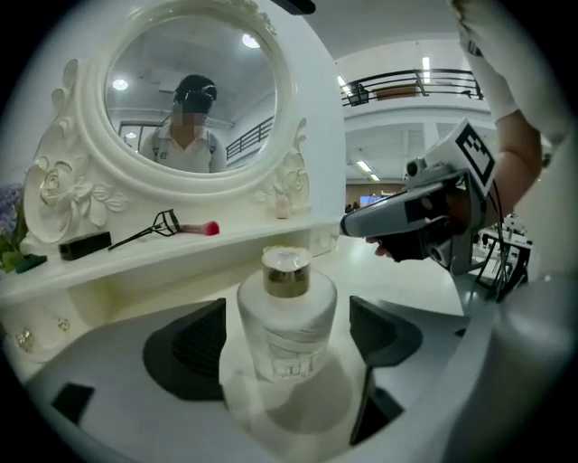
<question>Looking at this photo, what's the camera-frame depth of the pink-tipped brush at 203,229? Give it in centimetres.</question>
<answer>Close to 15.5 cm.</answer>
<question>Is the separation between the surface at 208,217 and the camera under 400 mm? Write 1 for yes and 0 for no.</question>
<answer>1</answer>
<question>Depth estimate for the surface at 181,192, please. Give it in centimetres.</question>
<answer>About 18.1 cm.</answer>
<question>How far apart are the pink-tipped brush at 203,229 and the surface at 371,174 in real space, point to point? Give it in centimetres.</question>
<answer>Around 474.1 cm, point to point.</answer>
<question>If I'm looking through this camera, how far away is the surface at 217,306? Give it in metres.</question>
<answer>It's about 0.086 m away.</answer>
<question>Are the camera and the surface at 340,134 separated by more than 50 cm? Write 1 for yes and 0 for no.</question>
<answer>1</answer>
